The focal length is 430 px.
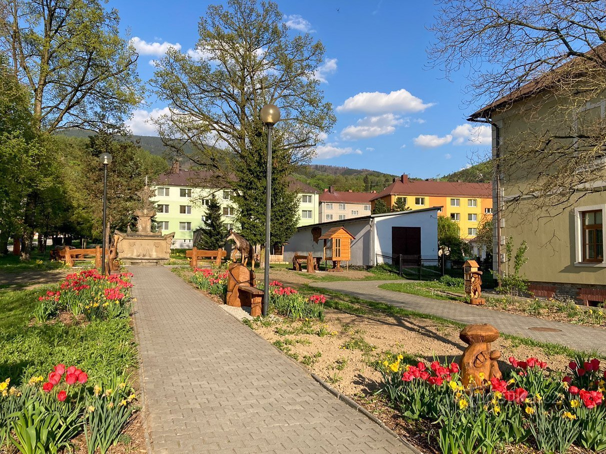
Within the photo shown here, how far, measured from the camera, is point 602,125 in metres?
5.51

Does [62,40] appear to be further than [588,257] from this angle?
Yes

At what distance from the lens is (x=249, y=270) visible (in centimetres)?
1160

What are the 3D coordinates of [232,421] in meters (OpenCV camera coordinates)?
(-0.66, 1.82, 4.01)

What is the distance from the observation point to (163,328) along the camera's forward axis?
826 centimetres

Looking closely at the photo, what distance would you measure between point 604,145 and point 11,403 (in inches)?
272

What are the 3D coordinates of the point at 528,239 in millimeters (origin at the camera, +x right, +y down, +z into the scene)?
(8410, 475, 15871)

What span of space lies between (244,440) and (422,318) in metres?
7.27

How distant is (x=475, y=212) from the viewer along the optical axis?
6963 centimetres

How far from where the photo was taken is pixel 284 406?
4395 millimetres

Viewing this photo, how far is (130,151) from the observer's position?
135 ft

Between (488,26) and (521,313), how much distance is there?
339 inches

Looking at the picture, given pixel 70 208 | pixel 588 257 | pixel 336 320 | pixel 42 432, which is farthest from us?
pixel 70 208

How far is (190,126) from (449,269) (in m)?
18.9

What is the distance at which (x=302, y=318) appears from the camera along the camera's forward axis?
9.09 meters

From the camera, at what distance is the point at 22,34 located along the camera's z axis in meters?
23.7

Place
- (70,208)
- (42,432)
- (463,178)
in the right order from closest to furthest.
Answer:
(42,432) < (463,178) < (70,208)

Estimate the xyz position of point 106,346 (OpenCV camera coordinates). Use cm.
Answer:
(-295, 180, 643)

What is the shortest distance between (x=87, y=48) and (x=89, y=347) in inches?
916

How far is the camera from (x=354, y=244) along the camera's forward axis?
97.5ft

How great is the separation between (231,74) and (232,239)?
15.7 metres

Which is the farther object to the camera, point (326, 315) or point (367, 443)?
point (326, 315)

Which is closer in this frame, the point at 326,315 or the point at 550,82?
the point at 550,82
